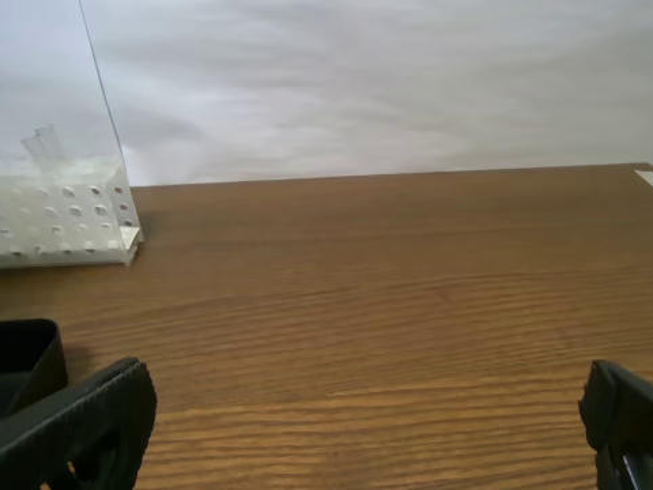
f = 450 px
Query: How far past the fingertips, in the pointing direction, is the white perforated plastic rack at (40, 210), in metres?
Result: I'd say 0.30m.
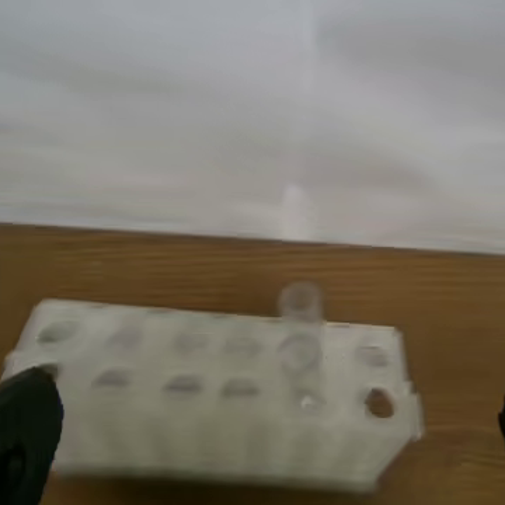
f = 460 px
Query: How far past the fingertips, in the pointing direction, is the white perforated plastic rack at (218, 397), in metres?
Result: I'd say 0.08m.
